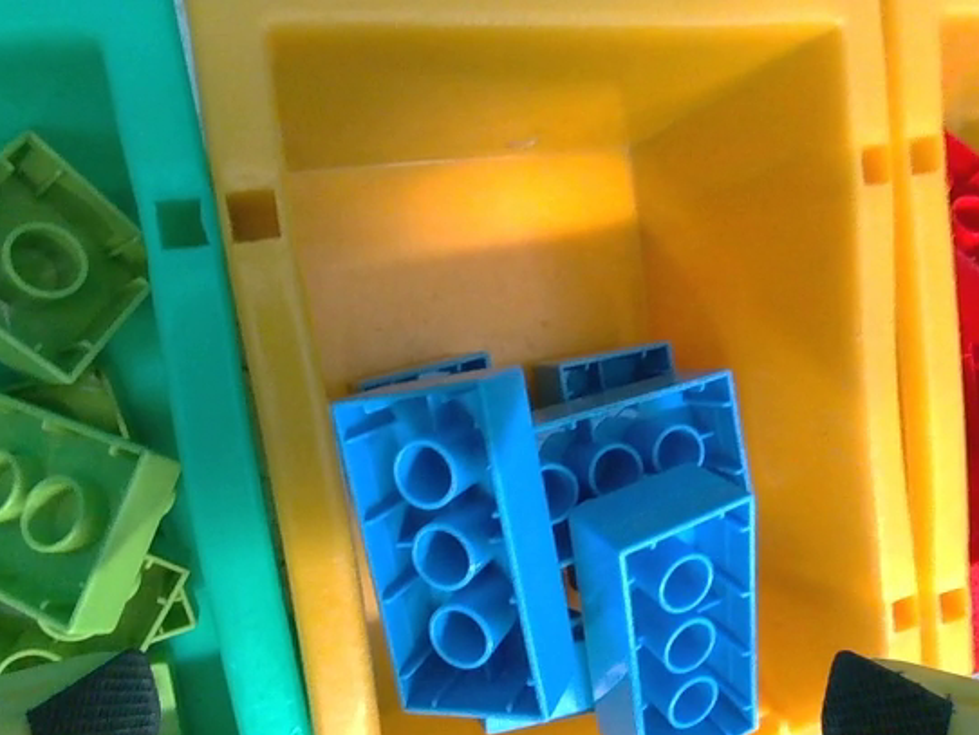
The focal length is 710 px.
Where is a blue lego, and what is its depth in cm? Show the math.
Location: (663, 546)
Edges: (586, 634), (754, 614)
Size in the image = sqrt((754 - 586)^2 + (634 - 614)^2) = 169 px
Physical size ≈ 3.5 cm
Distance from the camera = focal length * physical size / size in the image = 710 * 3.5 / 169 = 14.7 cm
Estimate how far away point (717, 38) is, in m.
0.122
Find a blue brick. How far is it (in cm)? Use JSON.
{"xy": [602, 371], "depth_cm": 17.3}
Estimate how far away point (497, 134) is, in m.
0.164
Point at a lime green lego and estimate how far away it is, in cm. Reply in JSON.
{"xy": [24, 260], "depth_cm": 12.2}
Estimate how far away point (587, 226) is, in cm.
19.3
